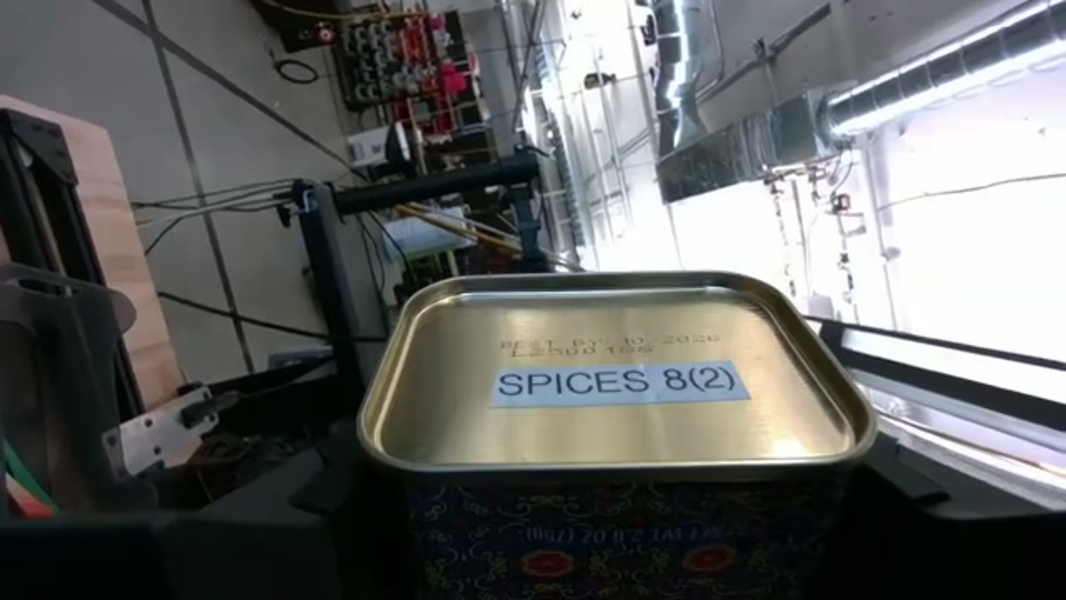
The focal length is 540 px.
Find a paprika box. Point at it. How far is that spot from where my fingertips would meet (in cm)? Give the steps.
Where the fingertips would meet: pixel (587, 399), depth ≈ 11.0 cm
Paprika box: pixel (617, 417), depth ≈ 7.6 cm
Ahead = object depth - fingertip depth = 7.6 - 11.0 = -3.4 cm
Right of the fingertips ≈ 0.1 cm
Down from the fingertips ≈ -0.3 cm
Distance = √(ahead² + right² + down²) = √((-3.4)² + 0.1² + (-0.3)²) = 3.4 cm
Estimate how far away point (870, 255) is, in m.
2.52
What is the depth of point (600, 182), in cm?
459.6
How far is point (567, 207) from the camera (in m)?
5.00
